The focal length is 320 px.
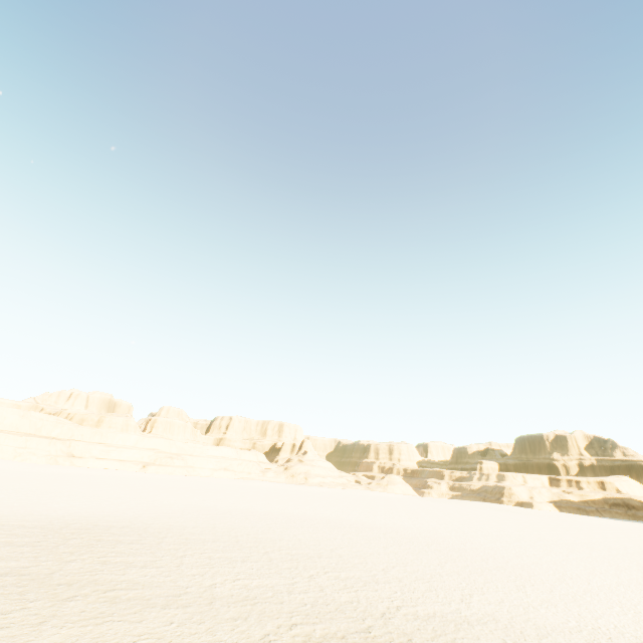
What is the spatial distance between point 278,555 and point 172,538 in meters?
5.47

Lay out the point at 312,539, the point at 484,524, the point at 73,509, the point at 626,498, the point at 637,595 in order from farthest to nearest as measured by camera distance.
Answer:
the point at 626,498 → the point at 484,524 → the point at 73,509 → the point at 312,539 → the point at 637,595

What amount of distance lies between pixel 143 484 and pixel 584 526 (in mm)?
62845

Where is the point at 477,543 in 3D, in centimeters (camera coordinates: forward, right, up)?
(2302, 1118, -1586)

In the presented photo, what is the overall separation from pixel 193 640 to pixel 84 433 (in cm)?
8626

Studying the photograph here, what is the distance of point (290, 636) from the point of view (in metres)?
7.38

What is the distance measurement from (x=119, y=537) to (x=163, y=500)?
1658 centimetres

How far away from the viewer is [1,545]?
12.0 metres

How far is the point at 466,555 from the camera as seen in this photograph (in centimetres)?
1842

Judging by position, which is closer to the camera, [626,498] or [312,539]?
[312,539]

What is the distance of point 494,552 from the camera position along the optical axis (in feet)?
66.3

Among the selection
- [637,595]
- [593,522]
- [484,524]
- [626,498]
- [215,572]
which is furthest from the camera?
[626,498]

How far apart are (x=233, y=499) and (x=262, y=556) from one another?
25.4 meters

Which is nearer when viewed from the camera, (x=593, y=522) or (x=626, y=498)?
(x=593, y=522)

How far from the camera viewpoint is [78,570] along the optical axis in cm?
1020

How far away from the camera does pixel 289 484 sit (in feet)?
259

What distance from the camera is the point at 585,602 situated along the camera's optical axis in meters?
12.0

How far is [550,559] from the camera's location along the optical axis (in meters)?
19.7

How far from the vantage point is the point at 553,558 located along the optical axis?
20.1 meters

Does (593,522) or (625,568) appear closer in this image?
(625,568)

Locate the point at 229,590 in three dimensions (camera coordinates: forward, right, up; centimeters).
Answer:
(977, -279, -816)

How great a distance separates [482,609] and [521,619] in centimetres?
107

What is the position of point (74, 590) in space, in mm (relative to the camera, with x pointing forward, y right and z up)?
(8703, -6677, -7275)
